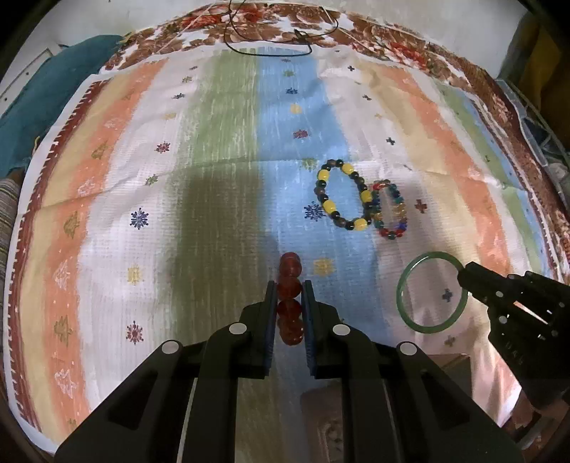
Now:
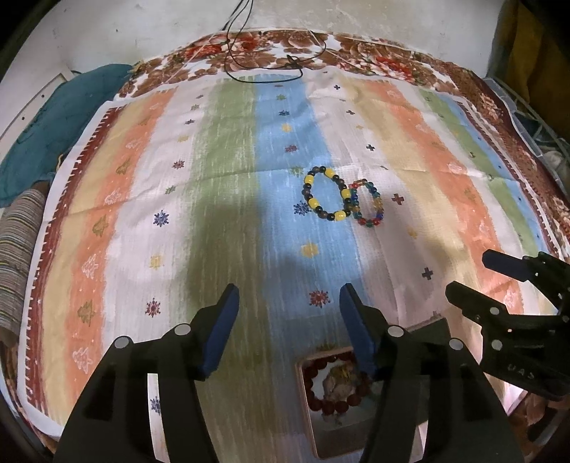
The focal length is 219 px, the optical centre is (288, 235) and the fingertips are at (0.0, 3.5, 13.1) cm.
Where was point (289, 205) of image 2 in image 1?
[300, 207]
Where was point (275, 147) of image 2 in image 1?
[282, 132]
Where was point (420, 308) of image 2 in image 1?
[437, 334]
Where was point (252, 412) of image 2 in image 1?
[258, 453]
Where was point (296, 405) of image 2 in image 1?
[307, 450]
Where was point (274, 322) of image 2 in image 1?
[281, 359]
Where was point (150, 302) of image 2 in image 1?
[131, 325]
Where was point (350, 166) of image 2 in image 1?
[370, 162]
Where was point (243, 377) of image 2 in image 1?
[247, 417]
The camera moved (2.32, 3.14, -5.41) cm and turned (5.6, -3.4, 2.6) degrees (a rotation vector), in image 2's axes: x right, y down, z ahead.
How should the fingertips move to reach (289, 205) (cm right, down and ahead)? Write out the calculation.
Match in image 1: (300, 207)
Lens distortion: small
With the camera's turn undone = (300, 207) rotated by (-5.6, 3.4, -2.6) degrees = (312, 228)
Parallax in x = 312 - 289 = 23 px
Pixels from centre = 312 - 288 = 24 px
Depth = (focal length · move right - pixels from centre · move ahead) / parallax = (219 · 2.32 - 24 · (-5.41)) / 23 = (508.08 - (-129.84)) / 23 = 637.92 / 23 = 27.7 cm
Right of the camera = (x - centre x) · depth / focal length = (289 - 288) · 27.7 / 219 = 0.1 cm
Down from the camera = (y - centre y) · depth / focal length = (205 - 235) · 27.7 / 219 = -3.8 cm
From the fingertips = (right, down, depth) - fingertips = (0.1, -3.8, 27.7) - (0.0, 3.5, 13.1) = (0.1, -7.3, 14.6) cm
If I closed now, would that point be between the fingertips? no
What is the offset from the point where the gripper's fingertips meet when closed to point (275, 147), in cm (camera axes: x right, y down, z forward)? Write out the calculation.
Match in image 1: (282, 132)
Lens distortion: small
With the camera's turn undone = (282, 132) rotated by (-5.6, 3.4, -2.6) degrees = (291, 157)
Parallax in x = 291 - 275 = 16 px
Pixels from centre = 291 - 288 = 3 px
Depth = (focal length · move right - pixels from centre · move ahead) / parallax = (219 · 2.32 - 3 · (-5.41)) / 16 = (508.08 - (-16.23)) / 16 = 524.31 / 16 = 32.8 cm
Right of the camera ≈ -2.1 cm
Down from the camera ≈ -13.9 cm
From the fingertips = (right, down, depth) - fingertips = (-2.1, -13.9, 32.8) - (0.0, 3.5, 13.1) = (-2.1, -17.4, 19.7) cm
If I closed now, would that point be between the fingertips? no
